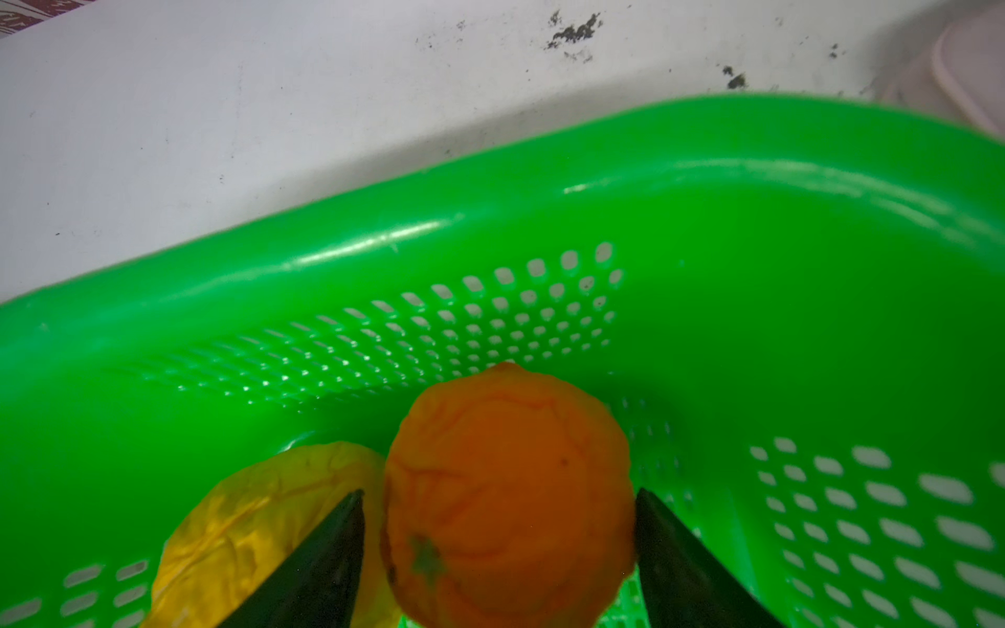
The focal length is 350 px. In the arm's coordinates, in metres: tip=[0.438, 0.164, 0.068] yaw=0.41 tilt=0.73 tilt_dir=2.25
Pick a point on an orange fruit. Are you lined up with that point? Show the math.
Orange fruit: at (505, 478)
Where the gripper would land, going straight down: (497, 510)
Error right in the image ≈ 0.006 m
Error up in the image ≈ 0.011 m
Image right, in the arm's axes = (cos(yaw), sin(yaw)) = (cos(0.41), sin(0.41)) = (0.917, 0.399)
Image up, in the arm's axes = (-sin(yaw), cos(yaw)) = (-0.399, 0.917)
Move = error right * image right + error up * image up = 0.006 * (0.917, 0.399) + 0.011 * (-0.399, 0.917) = (0.001, 0.012) m
Goal = tip + move = (0.438, 0.164) + (0.001, 0.012) = (0.439, 0.176) m
Distance to move = sqrt(0.001^2 + 0.012^2) = 0.012 m
Lined up (within 0.02 m)? 0.012 < 0.02, so yes
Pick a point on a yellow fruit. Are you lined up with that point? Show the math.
Yellow fruit: at (260, 505)
Where the gripper would land, going straight down: (497, 510)
Error right in the image ≈ -0.060 m
Error up in the image ≈ 0.002 m
Image right, in the arm's axes = (cos(yaw), sin(yaw)) = (cos(0.41), sin(0.41)) = (0.917, 0.399)
Image up, in the arm's axes = (-sin(yaw), cos(yaw)) = (-0.399, 0.917)
Move = error right * image right + error up * image up = -0.060 * (0.917, 0.399) + 0.002 * (-0.399, 0.917) = (-0.056, -0.022) m
Goal = tip + move = (0.438, 0.164) + (-0.056, -0.022) = (0.382, 0.142) m
Distance to move = sqrt((-0.056)^2 + (-0.022)^2) = 0.060 m
Lined up (within 0.02 m)? 0.060 >= 0.02, so no
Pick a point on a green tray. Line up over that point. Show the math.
Green tray: at (762, 217)
Where the gripper would land, going straight down: (497, 510)
Error right in the image ≈ 0.057 m
Error up in the image ≈ 0.056 m
Image right, in the arm's axes = (cos(yaw), sin(yaw)) = (cos(0.41), sin(0.41)) = (0.917, 0.399)
Image up, in the arm's axes = (-sin(yaw), cos(yaw)) = (-0.399, 0.917)
Move = error right * image right + error up * image up = 0.057 * (0.917, 0.399) + 0.056 * (-0.399, 0.917) = (0.030, 0.074) m
Goal = tip + move = (0.438, 0.164) + (0.030, 0.074) = (0.468, 0.238) m
Distance to move = sqrt(0.030^2 + 0.074^2) = 0.080 m
Already lined up (within 0.02 m)? 0.080 >= 0.02, so no
